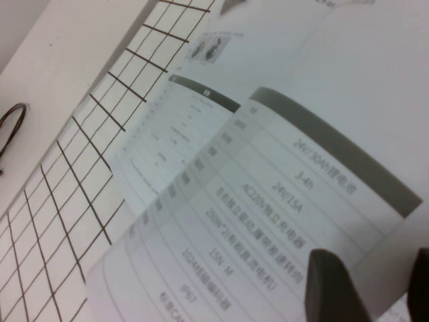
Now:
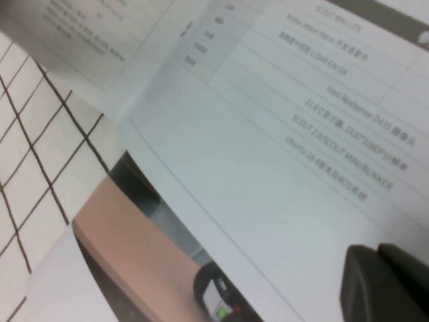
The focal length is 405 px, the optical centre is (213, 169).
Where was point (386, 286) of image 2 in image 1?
on the gripper
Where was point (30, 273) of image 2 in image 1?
out of view
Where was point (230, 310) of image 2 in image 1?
out of view
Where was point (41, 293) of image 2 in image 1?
out of view
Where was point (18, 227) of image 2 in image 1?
out of view
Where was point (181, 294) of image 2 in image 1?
out of view
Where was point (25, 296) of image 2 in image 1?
out of view
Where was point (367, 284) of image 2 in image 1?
on the gripper
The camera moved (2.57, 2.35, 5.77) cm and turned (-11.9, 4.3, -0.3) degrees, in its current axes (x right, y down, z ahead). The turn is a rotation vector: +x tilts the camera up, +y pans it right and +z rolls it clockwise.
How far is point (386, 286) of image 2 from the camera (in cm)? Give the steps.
Same point in image 1: it moves with the camera, so can't triangulate
Estimated depth ≈ 9.4 cm
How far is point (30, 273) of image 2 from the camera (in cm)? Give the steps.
Same point in image 1: out of view, so can't triangulate
Estimated depth ≈ 26.2 cm
